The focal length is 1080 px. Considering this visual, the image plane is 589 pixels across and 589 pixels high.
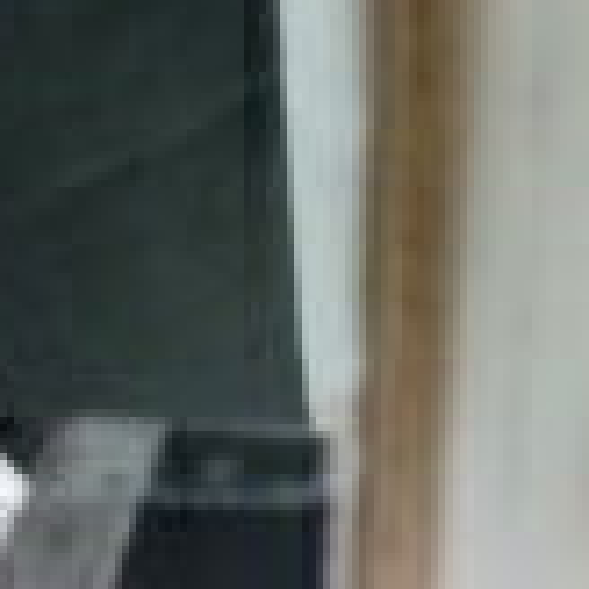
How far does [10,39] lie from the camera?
515mm

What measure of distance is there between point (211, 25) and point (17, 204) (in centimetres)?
15.5

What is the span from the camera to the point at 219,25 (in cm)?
47.9

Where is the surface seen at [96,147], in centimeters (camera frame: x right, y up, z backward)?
(-9.4, 7.0, -53.5)

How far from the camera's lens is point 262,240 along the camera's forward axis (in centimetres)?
54.0

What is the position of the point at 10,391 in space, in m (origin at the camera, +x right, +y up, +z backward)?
(-0.167, -0.058, -0.657)

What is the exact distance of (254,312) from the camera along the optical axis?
0.567 m

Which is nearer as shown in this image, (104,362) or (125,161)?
(125,161)

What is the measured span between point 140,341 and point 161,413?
5.2cm

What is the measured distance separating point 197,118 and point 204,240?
6.7 centimetres

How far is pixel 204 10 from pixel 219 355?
0.628ft

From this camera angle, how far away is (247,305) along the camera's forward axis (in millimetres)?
566

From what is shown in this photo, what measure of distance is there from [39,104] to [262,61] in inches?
4.57

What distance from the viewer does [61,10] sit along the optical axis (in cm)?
49.9

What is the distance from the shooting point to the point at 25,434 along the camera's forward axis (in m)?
0.669

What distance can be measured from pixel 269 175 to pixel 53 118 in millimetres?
106

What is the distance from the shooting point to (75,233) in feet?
1.875

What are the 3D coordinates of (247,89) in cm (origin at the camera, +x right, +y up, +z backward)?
(-2.0, 9.0, -49.3)

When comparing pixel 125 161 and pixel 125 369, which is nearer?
pixel 125 161

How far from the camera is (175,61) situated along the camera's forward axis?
0.496 meters

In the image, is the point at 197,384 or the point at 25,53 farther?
the point at 197,384
